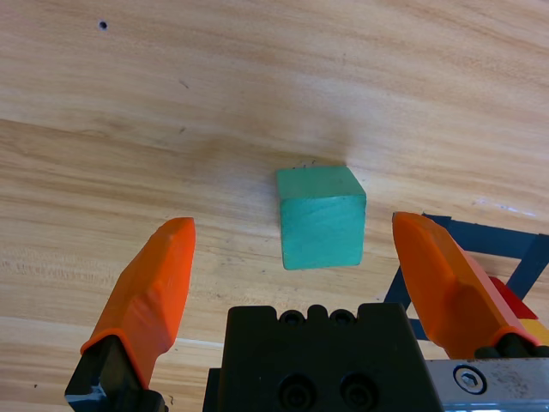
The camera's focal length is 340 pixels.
**Question:** Which of the point at (x=502, y=67) and the point at (x=119, y=227) is at the front, depth-wise?
**Answer:** The point at (x=502, y=67)

**Question:** Which is farther out, the point at (x=276, y=303) or the point at (x=367, y=135)?
**Answer:** The point at (x=276, y=303)

**Question:** Could you work out the distance between the point at (x=28, y=66) and the point at (x=276, y=303)? Give it in inches. A rough figure will do.
**Answer:** 8 in

**Question:** Along the viewing direction, how far away is the point at (x=485, y=205)? Give it in inches. A rough figure will do.
**Answer:** 8 in

**Question:** So how far is the point at (x=513, y=304) from the point at (x=502, y=67)? Give it in inches. A rough figure will do.
**Answer:** 6 in

**Question:** What is the distance between the camera and the point at (x=28, y=66)? Give it in inches. A rough figure will do.
**Answer:** 6 in

**Question:** Depth estimate for the point at (x=513, y=304), please. Give it in inches. A rough figure will do.
**Answer:** 8 in

**Question:** How distant is the point at (x=367, y=135) from the point at (x=119, y=227)? Give it in inches. A rough figure will do.
**Answer:** 6 in

